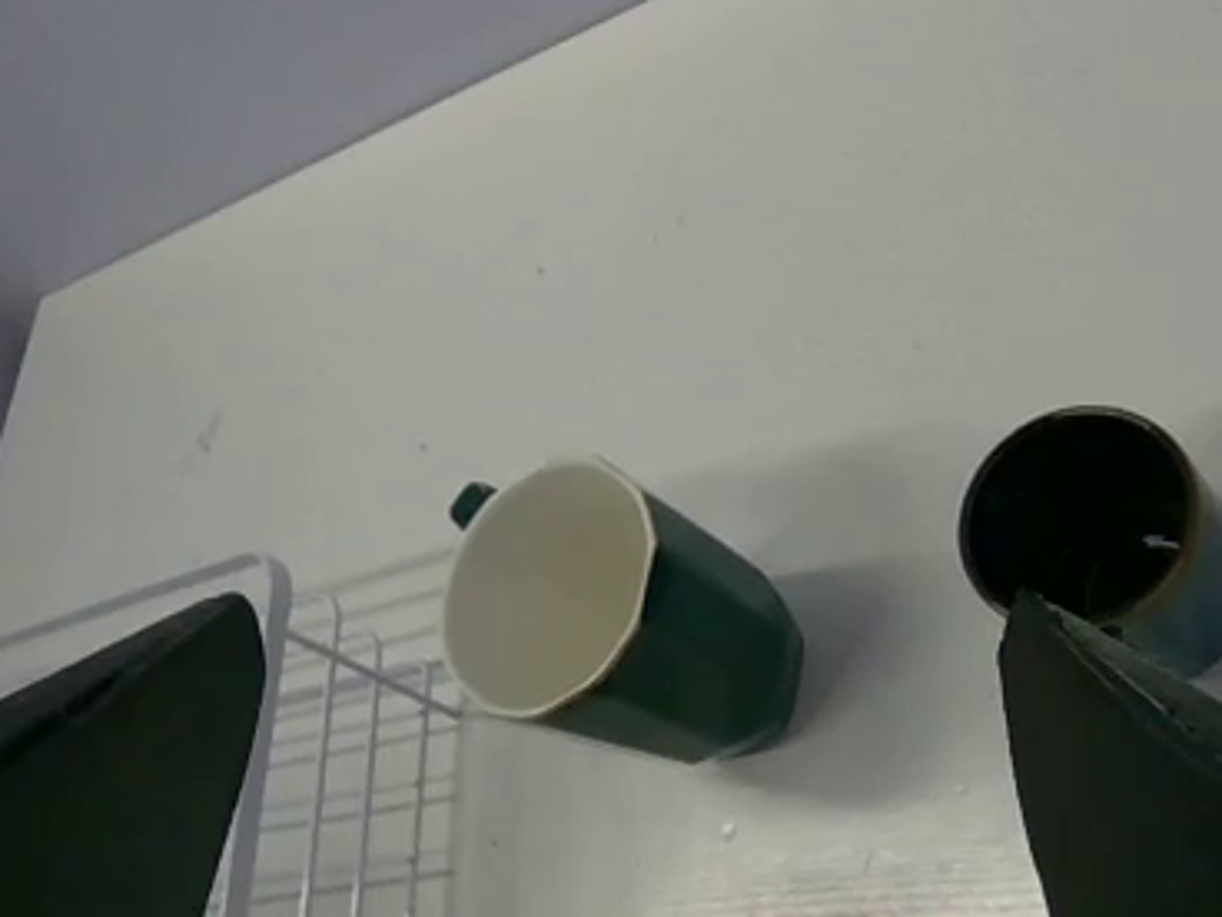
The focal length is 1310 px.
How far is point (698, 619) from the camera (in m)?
0.392
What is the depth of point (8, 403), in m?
0.962
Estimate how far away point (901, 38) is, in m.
0.552
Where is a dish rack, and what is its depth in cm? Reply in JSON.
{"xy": [330, 895], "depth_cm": 55.7}
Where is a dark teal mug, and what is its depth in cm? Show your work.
Position in the image: (572, 619)
Opposite edges: (451, 565), (803, 652)
Span in the image = √((803 − 451)² + (652 − 565)²) = 363 px
Physical span ≈ 12.4 cm
Distance from the camera = focal length × physical span / span in the image = 1310 × 12.4 / 363 = 44.7 cm
